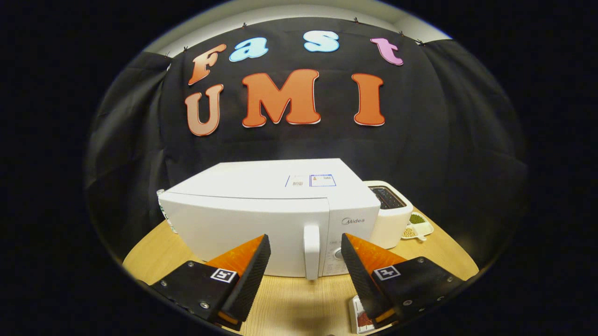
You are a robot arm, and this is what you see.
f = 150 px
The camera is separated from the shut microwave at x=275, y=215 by 187 mm.
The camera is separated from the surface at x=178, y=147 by 689 mm.
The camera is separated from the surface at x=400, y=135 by 606 mm.
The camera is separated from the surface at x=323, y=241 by 206 mm.
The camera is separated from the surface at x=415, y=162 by 640 mm.
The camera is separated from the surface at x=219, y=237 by 214 mm.
